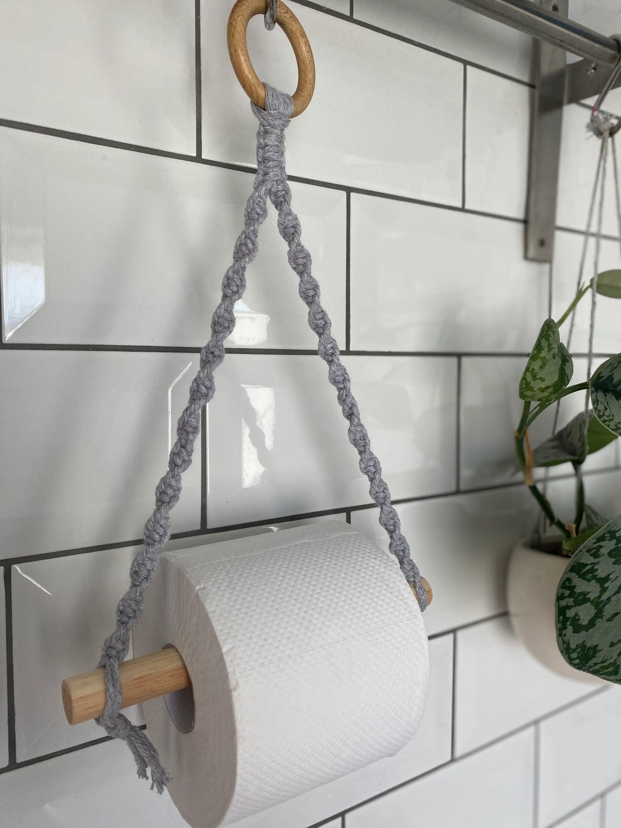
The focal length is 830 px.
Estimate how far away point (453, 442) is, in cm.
51.1
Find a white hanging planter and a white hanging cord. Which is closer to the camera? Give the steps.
White hanging planter: at (538, 608), depth: about 50.2 cm
White hanging cord: at (572, 312), depth: about 55.7 cm
Comparison: 50.2 < 55.7
Answer: white hanging planter
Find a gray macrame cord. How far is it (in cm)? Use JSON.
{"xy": [205, 392], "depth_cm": 35.5}
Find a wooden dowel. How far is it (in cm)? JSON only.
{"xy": [134, 682], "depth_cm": 34.1}
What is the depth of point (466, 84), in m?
0.498
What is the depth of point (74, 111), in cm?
37.4
